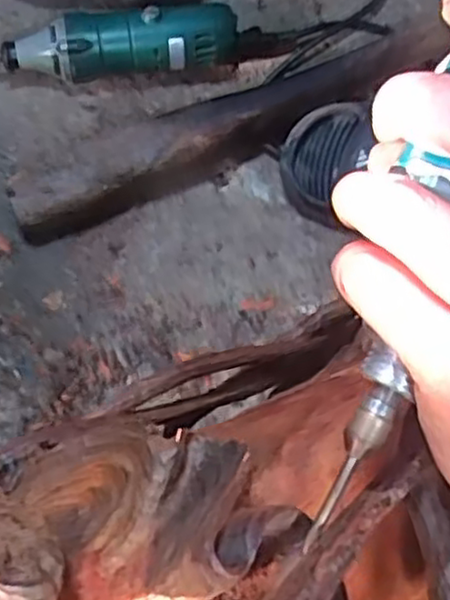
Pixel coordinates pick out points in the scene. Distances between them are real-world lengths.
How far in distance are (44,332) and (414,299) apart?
17.79 inches

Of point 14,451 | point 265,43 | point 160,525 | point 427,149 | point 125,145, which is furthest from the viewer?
point 265,43

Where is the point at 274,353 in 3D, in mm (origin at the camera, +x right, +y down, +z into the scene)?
(26, 28, 397)

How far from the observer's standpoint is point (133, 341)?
1.943 feet

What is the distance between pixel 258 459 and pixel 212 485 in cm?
5.9

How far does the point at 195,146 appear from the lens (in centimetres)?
57.3

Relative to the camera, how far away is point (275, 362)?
1.307 feet

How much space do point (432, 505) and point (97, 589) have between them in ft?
0.33

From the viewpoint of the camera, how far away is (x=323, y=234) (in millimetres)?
623

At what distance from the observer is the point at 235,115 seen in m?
0.58

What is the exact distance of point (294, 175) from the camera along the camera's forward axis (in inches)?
23.46

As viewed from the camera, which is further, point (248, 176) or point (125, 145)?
point (248, 176)

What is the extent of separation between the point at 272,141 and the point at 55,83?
0.20 m

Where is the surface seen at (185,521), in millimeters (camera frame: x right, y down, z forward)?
(-11, 61, 205)

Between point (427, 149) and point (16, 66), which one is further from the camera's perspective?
point (16, 66)

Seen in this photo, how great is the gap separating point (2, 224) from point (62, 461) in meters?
0.37

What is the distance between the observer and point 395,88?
7.46 inches

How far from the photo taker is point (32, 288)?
0.59 m

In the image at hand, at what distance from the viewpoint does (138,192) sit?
0.58m

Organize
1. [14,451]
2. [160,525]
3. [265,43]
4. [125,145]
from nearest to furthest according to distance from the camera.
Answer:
1. [160,525]
2. [14,451]
3. [125,145]
4. [265,43]

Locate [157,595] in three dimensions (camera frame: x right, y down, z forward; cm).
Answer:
(-1.8, 7.5, 18.8)

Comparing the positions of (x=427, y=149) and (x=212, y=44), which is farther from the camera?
(x=212, y=44)

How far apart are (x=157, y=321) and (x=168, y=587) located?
1.365ft
